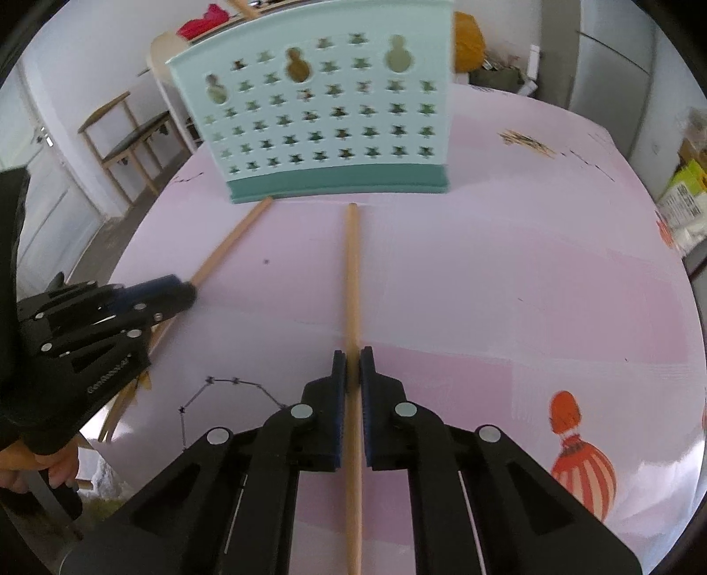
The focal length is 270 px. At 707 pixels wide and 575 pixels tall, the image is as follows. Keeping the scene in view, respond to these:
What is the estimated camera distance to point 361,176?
0.188 m

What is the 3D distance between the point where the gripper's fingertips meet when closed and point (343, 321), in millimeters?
27

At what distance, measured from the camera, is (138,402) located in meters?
0.130

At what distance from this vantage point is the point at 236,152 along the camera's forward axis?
0.176 m

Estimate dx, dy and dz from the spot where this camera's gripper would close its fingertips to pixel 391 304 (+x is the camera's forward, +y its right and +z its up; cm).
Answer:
(1.7, 2.1, 3.0)

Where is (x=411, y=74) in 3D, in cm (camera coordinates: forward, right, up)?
(11.6, 3.5, 12.5)

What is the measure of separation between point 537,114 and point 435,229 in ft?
1.112

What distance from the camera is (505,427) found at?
0.102m

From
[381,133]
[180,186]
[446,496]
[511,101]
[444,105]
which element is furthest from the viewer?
[511,101]

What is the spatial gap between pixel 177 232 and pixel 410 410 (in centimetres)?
24.3

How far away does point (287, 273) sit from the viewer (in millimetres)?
167

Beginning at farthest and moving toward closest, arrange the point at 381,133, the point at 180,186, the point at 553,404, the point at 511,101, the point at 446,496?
the point at 511,101
the point at 180,186
the point at 381,133
the point at 553,404
the point at 446,496

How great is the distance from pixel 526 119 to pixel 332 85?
1.019 feet

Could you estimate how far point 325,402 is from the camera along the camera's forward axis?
0.084 metres

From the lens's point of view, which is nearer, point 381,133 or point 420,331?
point 420,331

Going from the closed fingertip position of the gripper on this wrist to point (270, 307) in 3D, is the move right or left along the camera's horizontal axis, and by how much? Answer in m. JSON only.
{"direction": "left", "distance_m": 0.048}

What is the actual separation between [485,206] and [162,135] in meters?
2.054

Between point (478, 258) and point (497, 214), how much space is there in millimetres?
49

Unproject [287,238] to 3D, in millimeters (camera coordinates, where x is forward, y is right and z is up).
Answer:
(183, -43, 37)

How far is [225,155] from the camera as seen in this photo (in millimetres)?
178

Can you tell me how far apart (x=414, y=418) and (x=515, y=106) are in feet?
1.486

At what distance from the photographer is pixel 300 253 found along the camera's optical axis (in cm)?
17.5

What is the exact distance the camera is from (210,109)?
0.462ft

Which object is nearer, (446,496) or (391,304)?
(446,496)

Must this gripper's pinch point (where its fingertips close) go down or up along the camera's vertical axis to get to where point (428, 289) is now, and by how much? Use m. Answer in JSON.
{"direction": "up", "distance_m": 0.038}

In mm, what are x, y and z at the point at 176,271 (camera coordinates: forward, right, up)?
(185, -138, 17)

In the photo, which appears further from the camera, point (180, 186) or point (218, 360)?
point (180, 186)
